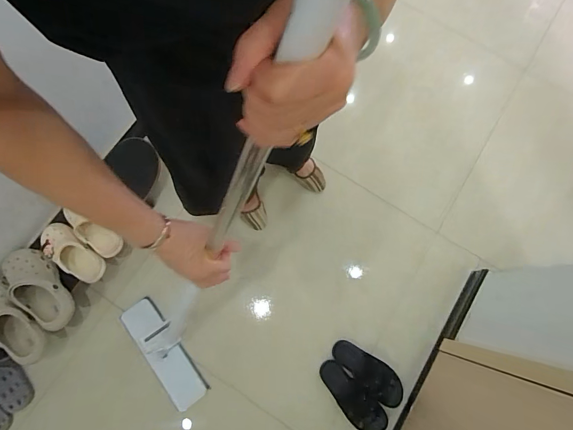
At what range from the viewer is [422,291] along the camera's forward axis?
3.947ft

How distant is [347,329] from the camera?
116.8cm

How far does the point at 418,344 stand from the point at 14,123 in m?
1.186

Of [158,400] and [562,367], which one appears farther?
[158,400]

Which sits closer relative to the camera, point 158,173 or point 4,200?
point 4,200

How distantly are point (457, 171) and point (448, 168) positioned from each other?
0.031m

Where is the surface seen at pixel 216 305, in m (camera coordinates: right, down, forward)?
(-0.220, 0.285, 1.121)

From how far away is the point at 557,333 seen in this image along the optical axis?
91.8 centimetres

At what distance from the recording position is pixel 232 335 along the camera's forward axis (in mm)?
1106

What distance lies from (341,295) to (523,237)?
721 millimetres

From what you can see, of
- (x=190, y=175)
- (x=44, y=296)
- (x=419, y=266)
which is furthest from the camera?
(x=419, y=266)

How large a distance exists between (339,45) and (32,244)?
1172 millimetres

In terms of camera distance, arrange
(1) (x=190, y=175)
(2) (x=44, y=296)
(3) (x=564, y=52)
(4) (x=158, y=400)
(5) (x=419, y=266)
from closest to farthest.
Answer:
(1) (x=190, y=175), (2) (x=44, y=296), (4) (x=158, y=400), (5) (x=419, y=266), (3) (x=564, y=52)

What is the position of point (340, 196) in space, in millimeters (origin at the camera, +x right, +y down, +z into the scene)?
(193, -68, 1259)

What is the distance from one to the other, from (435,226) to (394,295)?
11.27 inches

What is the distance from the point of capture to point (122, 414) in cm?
105.8

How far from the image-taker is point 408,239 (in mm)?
1253

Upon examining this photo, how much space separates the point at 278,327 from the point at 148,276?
0.462 metres

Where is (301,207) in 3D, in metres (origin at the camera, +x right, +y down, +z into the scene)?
(0.054, -0.027, 1.219)

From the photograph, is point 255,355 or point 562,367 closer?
point 562,367

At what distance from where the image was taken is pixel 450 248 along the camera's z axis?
1.209 meters

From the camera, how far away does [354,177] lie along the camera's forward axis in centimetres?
128.0

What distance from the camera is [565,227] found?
51.49 inches
